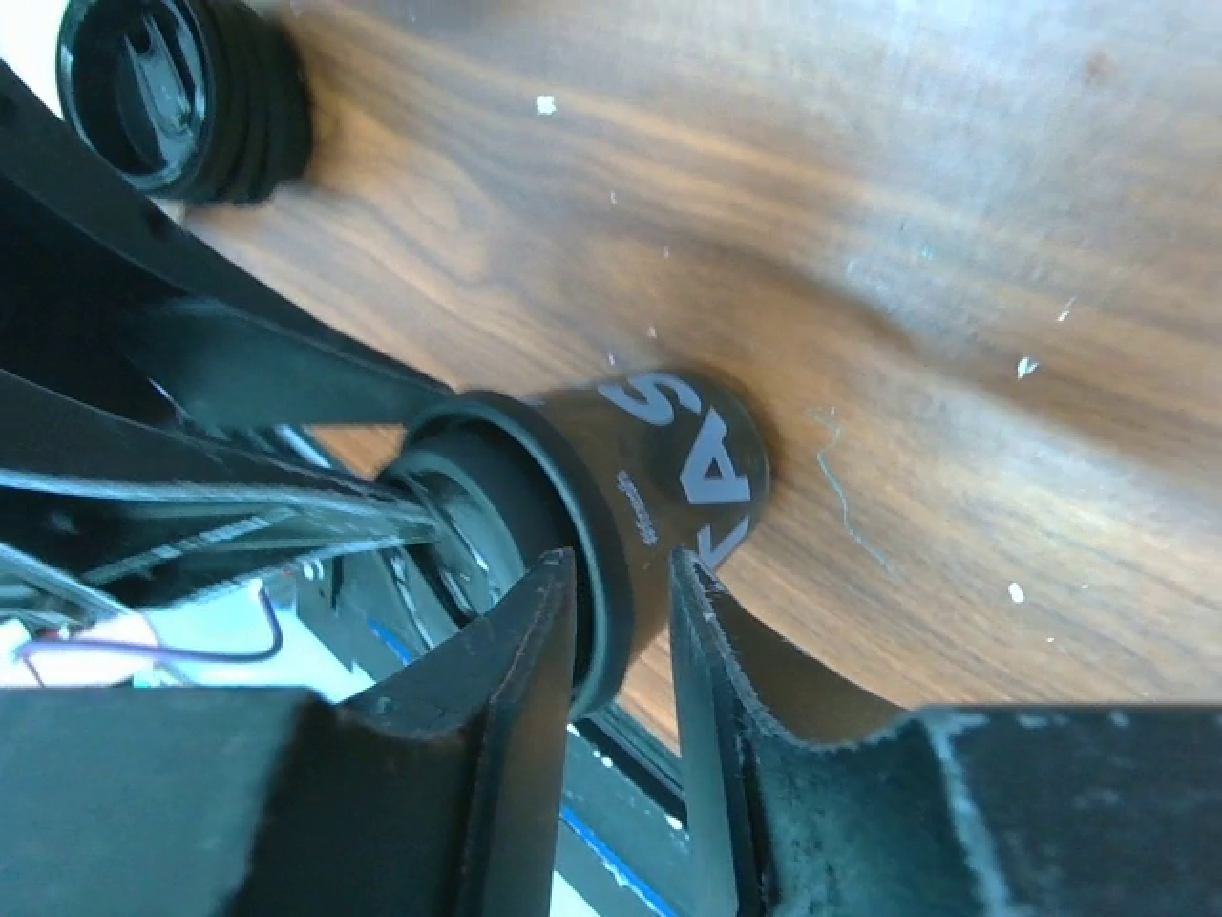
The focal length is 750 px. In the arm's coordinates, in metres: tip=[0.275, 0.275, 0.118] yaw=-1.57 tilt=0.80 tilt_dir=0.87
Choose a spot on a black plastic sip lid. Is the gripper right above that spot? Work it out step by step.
Black plastic sip lid: pixel (184, 90)
Spot straight below the gripper: (840, 424)
Offset right in the picture ~ -0.276 m
Offset up in the picture ~ 0.100 m
Picture right, in the arm's axes = (cos(yaw), sin(yaw)) = (cos(-1.57), sin(-1.57)) = (0.001, -1.000)
Picture up, in the arm's axes = (-sin(yaw), cos(yaw)) = (1.000, 0.001)
Move = offset right * picture right + offset up * picture up = -0.276 * (0.001, -1.000) + 0.100 * (1.000, 0.001) = (0.100, 0.276) m
Target = tip + move = (0.275, 0.275) + (0.100, 0.276) = (0.375, 0.551) m
Distance to move = sqrt(0.100**2 + 0.276**2) = 0.294 m
Lined up (within 0.02 m)? 0.294 >= 0.02, so no
